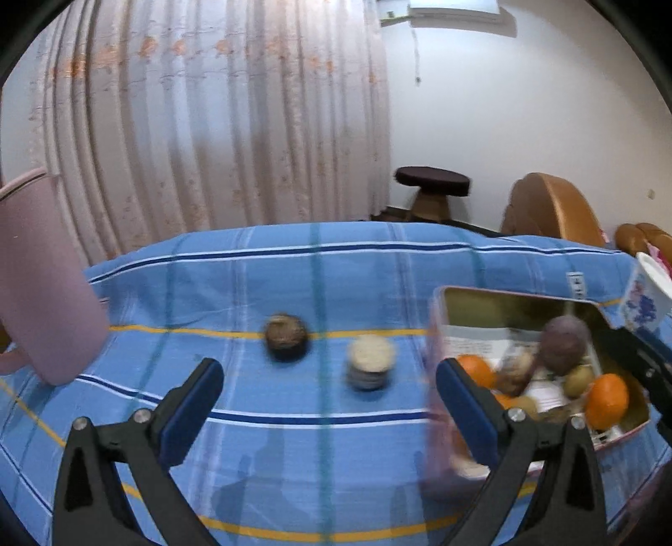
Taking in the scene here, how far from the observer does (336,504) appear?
0.349ft

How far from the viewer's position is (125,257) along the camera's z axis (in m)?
0.26

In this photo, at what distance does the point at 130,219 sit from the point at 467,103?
2467 millimetres

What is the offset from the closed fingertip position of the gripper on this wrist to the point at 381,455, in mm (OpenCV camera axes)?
(33, 69, 1)

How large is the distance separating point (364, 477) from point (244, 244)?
22.6 cm

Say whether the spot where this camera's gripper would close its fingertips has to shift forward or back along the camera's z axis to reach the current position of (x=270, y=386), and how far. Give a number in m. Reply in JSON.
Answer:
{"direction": "forward", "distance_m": 0.049}

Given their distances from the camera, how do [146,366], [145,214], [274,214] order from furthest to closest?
[274,214] > [145,214] > [146,366]

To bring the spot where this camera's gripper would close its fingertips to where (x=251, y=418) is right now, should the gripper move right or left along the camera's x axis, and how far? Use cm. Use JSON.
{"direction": "left", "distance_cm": 5.3}

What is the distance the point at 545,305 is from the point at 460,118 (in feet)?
7.55

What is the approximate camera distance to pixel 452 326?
0.696ft

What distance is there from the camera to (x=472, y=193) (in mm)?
1987

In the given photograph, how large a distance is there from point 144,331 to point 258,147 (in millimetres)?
1090

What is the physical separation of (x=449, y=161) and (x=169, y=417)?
249.2 centimetres

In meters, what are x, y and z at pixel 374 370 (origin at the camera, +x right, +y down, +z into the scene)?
(0.030, 0.054, 0.158)

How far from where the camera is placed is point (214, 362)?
100 mm

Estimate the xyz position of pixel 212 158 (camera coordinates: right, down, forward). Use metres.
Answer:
(-0.477, -0.532, 0.888)

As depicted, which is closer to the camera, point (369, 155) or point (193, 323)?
point (193, 323)

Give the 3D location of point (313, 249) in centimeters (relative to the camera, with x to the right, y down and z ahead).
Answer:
(-1.4, -3.5, 23.9)

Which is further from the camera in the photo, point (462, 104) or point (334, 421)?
point (462, 104)

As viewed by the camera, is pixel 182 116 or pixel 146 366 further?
pixel 182 116

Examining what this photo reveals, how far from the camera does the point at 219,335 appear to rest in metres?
0.22

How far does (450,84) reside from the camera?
59.45 inches

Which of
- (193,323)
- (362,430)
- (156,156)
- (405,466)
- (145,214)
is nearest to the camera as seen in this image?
(405,466)

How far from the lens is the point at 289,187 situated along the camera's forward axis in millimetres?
1190

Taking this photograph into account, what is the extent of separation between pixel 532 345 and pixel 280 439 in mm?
232

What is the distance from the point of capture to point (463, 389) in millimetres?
82

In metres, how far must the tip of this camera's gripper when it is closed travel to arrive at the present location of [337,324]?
0.09
